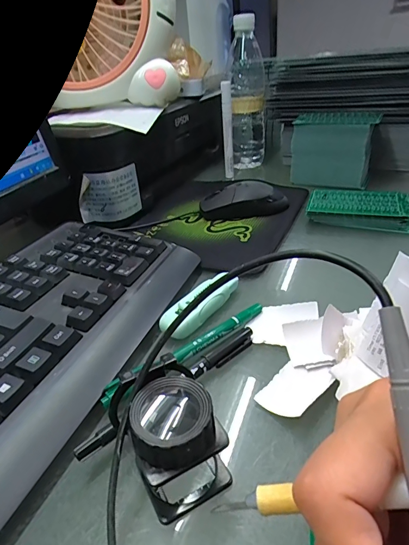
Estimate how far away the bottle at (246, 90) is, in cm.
61.8
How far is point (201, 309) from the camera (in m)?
0.297
